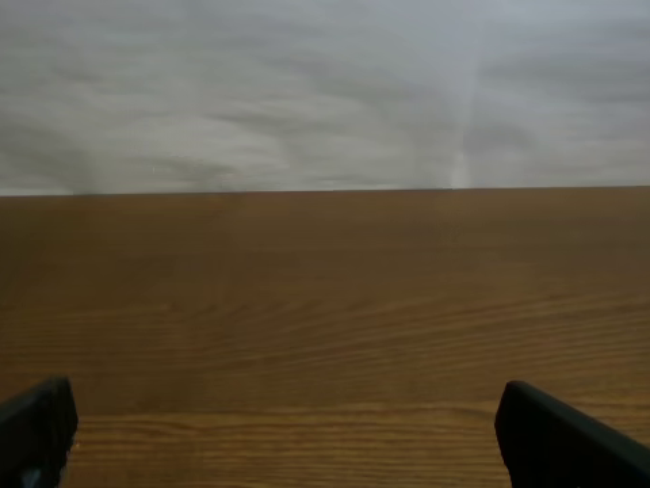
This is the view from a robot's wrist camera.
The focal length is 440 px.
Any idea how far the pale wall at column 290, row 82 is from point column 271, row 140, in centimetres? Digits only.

8.1

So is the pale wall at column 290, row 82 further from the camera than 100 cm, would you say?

no

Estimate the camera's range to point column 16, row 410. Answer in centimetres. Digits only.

7.5

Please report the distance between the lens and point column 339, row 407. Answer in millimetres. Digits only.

314

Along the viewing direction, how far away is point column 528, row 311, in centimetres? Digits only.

42.3

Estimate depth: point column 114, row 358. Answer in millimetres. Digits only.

337

